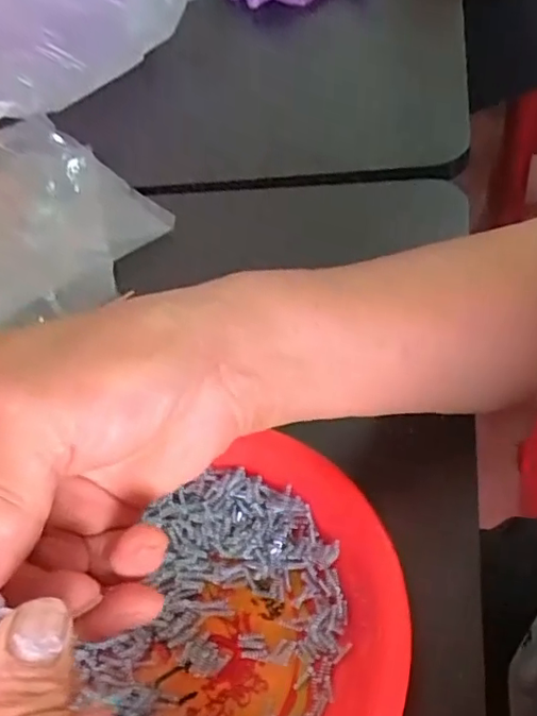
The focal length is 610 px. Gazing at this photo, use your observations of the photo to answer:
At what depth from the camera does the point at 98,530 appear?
0.773 feet

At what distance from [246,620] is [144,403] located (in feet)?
0.432

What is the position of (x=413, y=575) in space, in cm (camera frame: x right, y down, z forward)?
(6.7, 10.3, 26.8)

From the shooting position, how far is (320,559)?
0.931 ft

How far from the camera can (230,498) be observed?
0.316 metres

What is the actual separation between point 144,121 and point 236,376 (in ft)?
1.739

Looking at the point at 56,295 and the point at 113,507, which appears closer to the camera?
the point at 113,507

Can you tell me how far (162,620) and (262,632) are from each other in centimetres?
4.7

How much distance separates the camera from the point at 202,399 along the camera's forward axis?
226 millimetres

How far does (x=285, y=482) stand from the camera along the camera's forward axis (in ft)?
1.013

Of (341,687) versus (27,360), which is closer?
(27,360)

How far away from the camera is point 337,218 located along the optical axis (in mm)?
506

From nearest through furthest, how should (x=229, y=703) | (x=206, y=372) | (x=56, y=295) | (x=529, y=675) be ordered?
(x=206, y=372)
(x=229, y=703)
(x=529, y=675)
(x=56, y=295)

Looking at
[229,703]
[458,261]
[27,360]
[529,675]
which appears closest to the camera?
[27,360]

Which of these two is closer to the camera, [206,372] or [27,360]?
[27,360]

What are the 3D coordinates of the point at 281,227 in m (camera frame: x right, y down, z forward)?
(0.015, -0.098, 0.519)

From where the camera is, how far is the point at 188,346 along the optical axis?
0.220 meters

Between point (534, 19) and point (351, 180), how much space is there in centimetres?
82.4

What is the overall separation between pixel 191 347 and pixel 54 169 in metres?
0.379

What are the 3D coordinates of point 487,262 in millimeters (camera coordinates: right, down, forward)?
(108, -45, 296)

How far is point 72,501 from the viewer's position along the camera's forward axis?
0.760 ft

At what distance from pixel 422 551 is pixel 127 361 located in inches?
6.37

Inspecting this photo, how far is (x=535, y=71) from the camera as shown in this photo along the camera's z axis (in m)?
1.212
